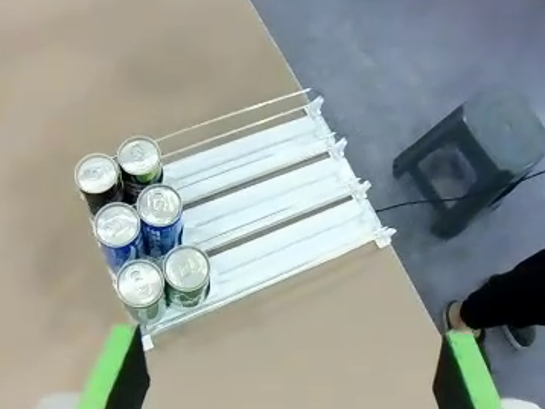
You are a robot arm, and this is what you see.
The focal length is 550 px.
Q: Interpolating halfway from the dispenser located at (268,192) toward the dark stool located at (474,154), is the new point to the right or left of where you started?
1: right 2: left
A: 1
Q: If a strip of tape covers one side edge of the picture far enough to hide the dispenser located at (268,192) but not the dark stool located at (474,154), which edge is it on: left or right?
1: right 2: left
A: 2
